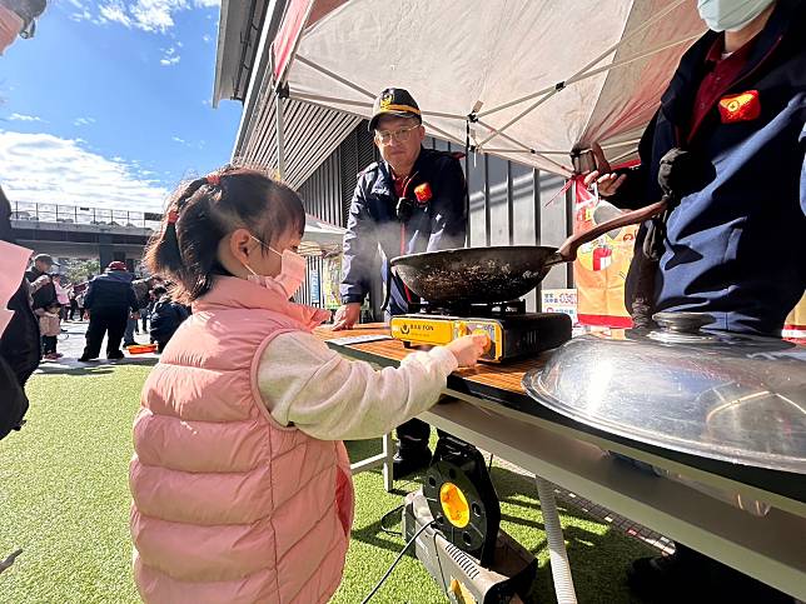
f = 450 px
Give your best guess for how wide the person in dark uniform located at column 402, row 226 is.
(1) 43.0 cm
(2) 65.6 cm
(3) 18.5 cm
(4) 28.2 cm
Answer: 1
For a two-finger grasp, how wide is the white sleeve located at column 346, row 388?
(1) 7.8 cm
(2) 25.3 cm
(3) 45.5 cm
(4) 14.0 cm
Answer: 4
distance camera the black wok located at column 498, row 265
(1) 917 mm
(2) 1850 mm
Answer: 1
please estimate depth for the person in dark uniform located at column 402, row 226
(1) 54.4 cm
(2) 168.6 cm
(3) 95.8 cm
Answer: 2
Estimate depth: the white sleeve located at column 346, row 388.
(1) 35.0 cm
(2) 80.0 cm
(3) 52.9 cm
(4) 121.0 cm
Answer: 2
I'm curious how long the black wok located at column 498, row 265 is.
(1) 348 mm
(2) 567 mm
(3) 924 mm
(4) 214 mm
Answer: 2
